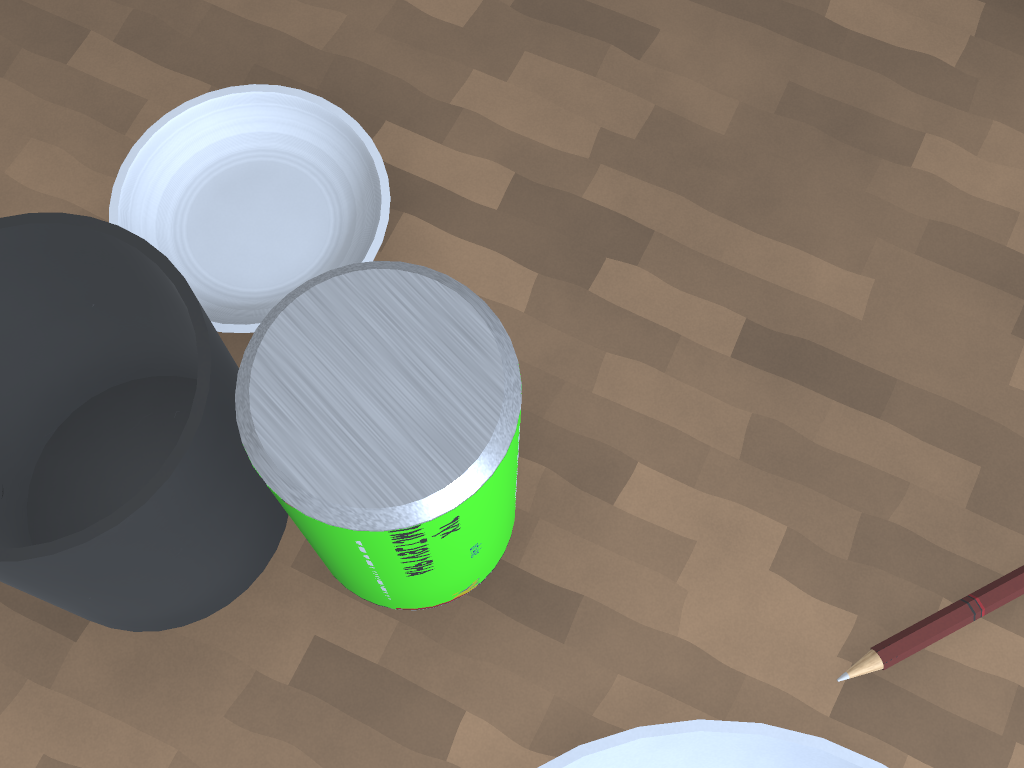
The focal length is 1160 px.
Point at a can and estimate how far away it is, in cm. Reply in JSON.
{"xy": [388, 428], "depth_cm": 25.9}
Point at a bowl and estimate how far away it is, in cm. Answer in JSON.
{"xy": [254, 196], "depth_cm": 41.2}
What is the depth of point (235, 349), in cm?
39.6
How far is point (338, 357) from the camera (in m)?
0.265
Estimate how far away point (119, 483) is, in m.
0.376
